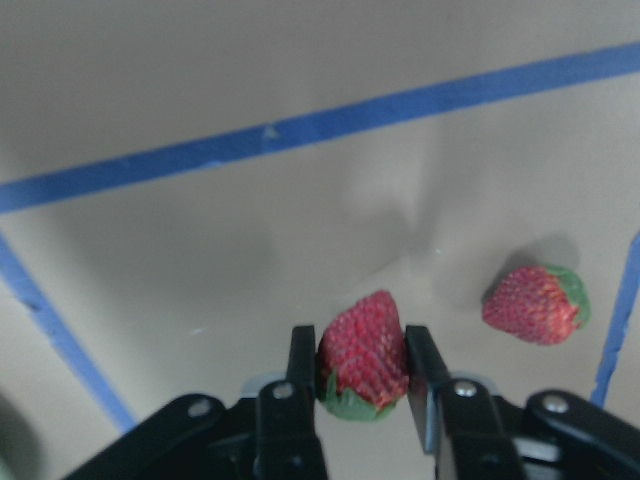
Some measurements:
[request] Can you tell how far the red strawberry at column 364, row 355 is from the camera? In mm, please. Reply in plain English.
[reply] In this image, the depth of the red strawberry at column 364, row 355 is roughly 138 mm.
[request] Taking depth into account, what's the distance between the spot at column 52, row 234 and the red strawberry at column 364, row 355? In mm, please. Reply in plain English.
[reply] The 3D distance between the spot at column 52, row 234 and the red strawberry at column 364, row 355 comes to 110 mm.
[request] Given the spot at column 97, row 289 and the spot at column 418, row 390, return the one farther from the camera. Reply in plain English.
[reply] Between the spot at column 97, row 289 and the spot at column 418, row 390, the greater distance from the camera belongs to the spot at column 97, row 289.
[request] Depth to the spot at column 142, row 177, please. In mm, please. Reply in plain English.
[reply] Relative to the camera, the spot at column 142, row 177 sits at a depth of 148 mm.
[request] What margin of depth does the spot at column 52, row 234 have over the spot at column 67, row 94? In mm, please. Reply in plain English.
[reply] The depth gap between the spot at column 67, row 94 and the farther spot at column 52, row 234 is 24 mm.
